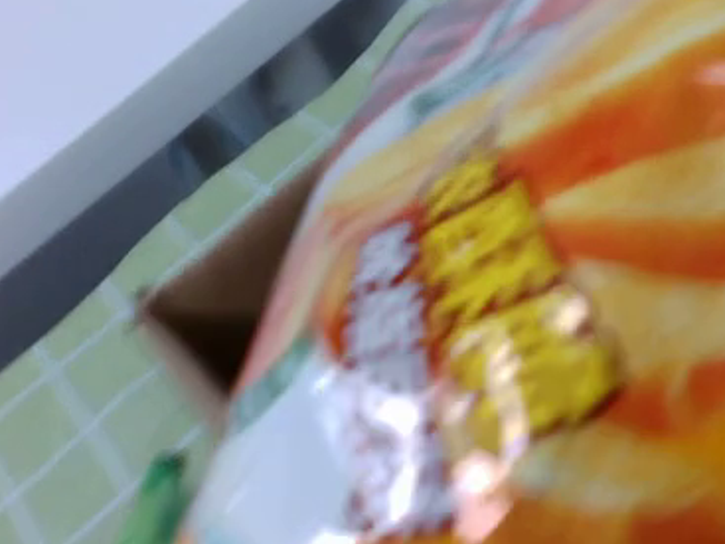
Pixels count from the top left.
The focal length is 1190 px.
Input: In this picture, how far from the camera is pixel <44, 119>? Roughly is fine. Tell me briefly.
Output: The camera sees pixel <44, 119> at a depth of 62 cm.
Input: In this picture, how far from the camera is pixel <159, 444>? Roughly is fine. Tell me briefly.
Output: The camera sees pixel <159, 444> at a depth of 44 cm.
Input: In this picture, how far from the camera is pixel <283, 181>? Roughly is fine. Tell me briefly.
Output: The camera sees pixel <283, 181> at a depth of 51 cm.
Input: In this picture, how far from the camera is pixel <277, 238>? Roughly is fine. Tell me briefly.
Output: The camera sees pixel <277, 238> at a depth of 27 cm.
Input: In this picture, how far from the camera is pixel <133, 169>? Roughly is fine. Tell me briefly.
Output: The camera sees pixel <133, 169> at a depth of 60 cm.
